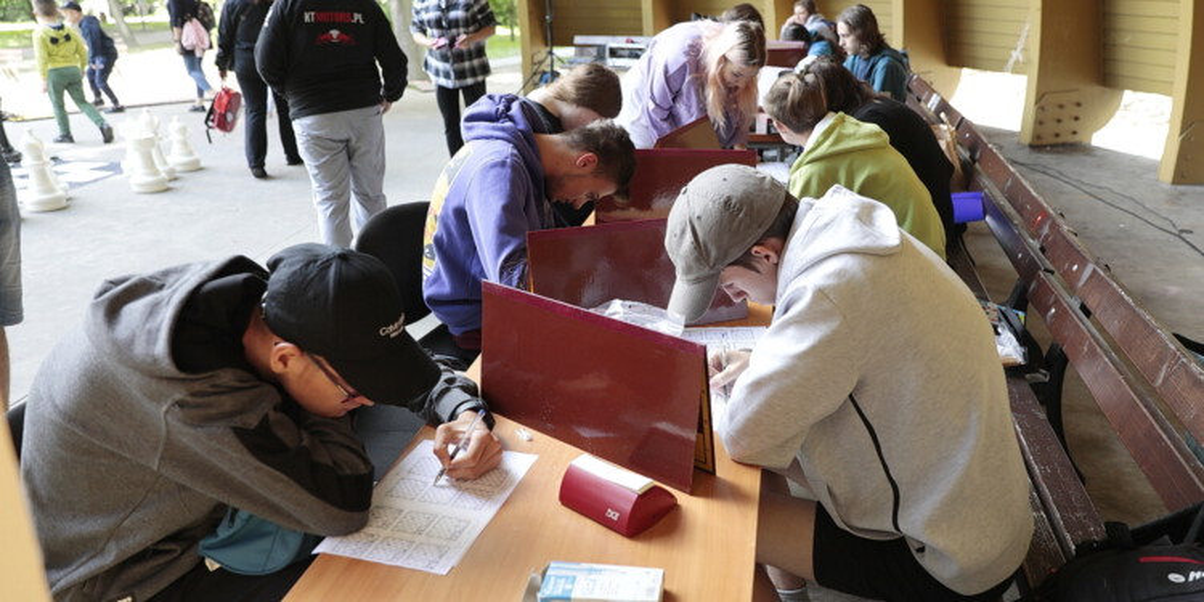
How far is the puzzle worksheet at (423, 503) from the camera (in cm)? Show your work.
Edge pixels: (316, 552), (536, 456)
Physical size ≈ 40.6 cm
Size in the image = √((536 − 316)² + (552 − 456)²) = 240 px
Focal length ≈ 870 px
Depth = focal length × physical size ÷ size in the image = 870 × 40.6 ÷ 240 = 147.2 cm
